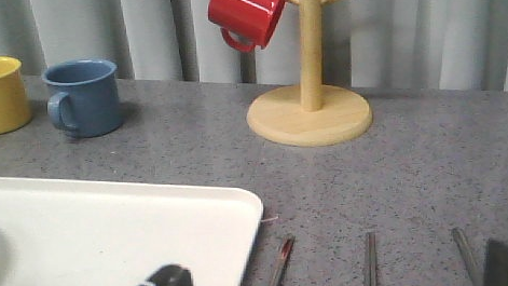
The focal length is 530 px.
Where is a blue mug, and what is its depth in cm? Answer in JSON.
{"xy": [83, 107], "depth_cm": 56.7}
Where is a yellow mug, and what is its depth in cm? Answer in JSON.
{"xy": [9, 107], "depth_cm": 59.0}
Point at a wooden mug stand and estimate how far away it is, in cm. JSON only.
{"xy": [311, 112], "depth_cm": 62.0}
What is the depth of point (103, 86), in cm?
57.5
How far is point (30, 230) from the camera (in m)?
0.446
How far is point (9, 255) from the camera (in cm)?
42.0
